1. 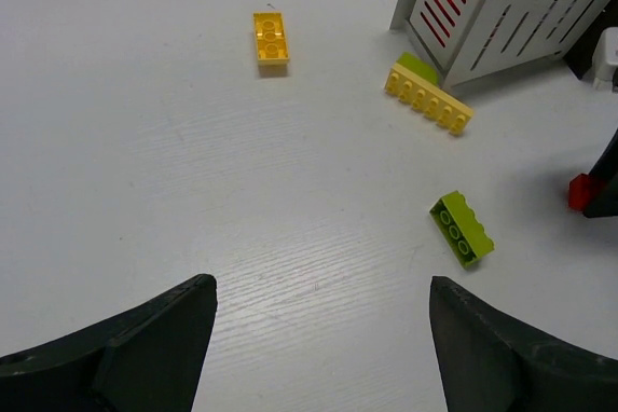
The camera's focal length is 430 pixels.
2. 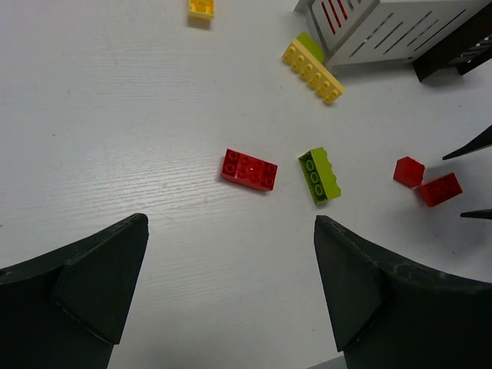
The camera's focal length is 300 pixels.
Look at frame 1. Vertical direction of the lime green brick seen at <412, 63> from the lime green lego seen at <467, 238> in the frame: up
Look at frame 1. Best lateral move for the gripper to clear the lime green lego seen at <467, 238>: left.
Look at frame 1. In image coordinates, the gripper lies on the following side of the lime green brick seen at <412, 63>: left.
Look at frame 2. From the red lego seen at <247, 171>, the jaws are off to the left as seen in the photo.
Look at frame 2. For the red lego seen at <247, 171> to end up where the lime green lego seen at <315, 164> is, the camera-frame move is 8.4 centimeters right, 0.9 centimeters up and 2.4 centimeters forward.
